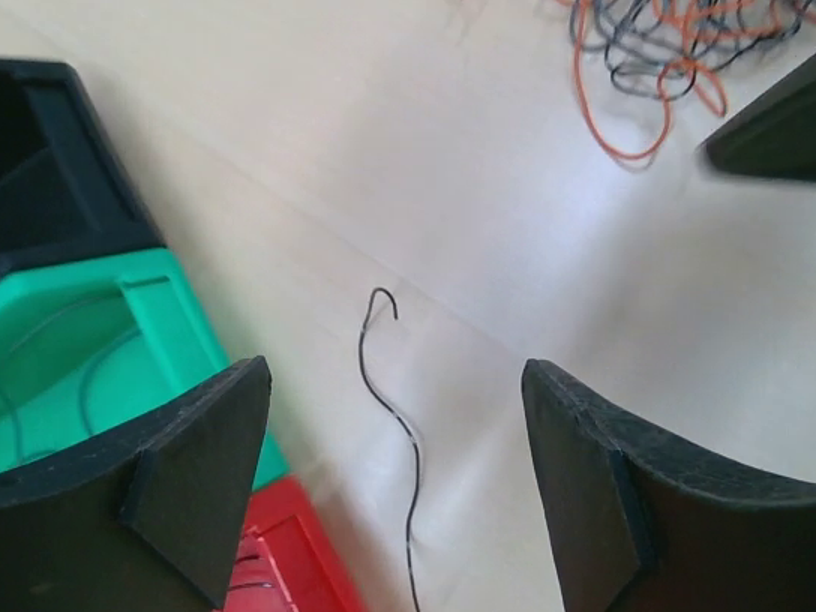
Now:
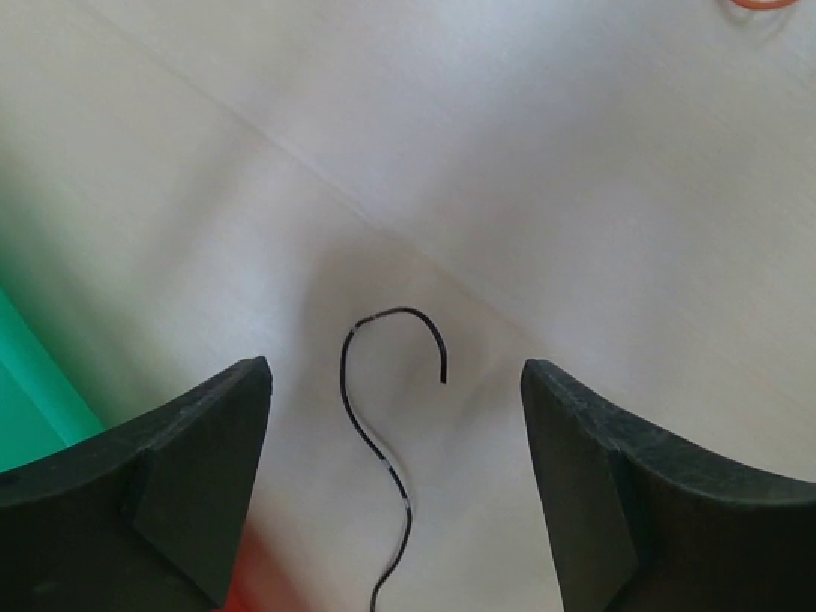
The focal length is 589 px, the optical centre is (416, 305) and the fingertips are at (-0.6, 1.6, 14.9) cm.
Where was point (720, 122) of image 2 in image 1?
[622, 220]
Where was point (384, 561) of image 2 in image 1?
[411, 495]
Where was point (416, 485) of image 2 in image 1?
[426, 439]
